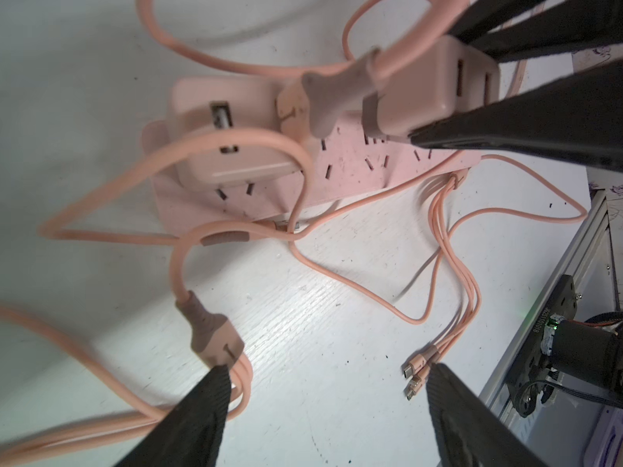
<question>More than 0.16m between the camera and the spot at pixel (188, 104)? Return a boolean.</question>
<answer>false</answer>
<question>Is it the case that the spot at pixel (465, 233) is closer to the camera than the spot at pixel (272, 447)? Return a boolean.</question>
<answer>false</answer>
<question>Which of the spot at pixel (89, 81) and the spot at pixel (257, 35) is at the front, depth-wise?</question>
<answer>spot at pixel (89, 81)</answer>
